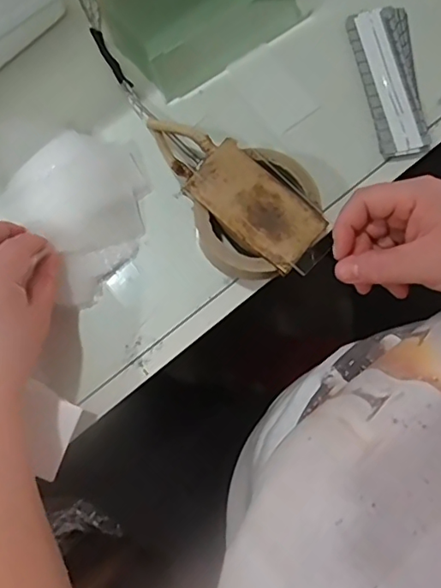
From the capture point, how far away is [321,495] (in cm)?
28.1

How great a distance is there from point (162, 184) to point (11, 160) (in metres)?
0.124

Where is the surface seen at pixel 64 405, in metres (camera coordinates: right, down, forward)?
(-0.111, 0.079, 0.386)

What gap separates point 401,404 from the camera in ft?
0.976

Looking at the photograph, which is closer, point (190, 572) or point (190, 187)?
point (190, 187)

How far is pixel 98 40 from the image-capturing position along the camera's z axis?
0.443 metres

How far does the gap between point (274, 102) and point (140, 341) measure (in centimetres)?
22.8

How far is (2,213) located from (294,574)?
0.317 metres

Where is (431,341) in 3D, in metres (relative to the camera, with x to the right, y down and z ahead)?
(0.128, 0.028, 0.324)

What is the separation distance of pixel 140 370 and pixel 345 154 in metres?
0.244

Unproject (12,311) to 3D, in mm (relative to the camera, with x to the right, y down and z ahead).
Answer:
(-131, 11, 338)

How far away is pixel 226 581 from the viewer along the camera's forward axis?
28.6cm

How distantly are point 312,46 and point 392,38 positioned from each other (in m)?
0.068

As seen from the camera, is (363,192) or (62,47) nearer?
(363,192)

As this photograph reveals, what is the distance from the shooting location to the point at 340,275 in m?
0.348

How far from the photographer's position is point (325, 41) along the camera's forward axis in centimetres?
46.2

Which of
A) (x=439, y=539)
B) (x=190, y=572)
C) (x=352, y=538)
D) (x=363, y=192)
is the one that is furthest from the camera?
(x=190, y=572)

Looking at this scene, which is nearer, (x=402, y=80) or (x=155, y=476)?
(x=402, y=80)

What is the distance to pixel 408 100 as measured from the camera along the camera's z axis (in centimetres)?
44.0

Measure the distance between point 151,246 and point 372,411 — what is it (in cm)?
21.6

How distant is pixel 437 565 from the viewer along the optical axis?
220 mm

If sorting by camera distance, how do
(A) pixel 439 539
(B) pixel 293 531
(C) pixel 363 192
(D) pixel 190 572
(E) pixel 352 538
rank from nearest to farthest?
1. (A) pixel 439 539
2. (E) pixel 352 538
3. (B) pixel 293 531
4. (C) pixel 363 192
5. (D) pixel 190 572

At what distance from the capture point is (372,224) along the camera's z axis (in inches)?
13.84
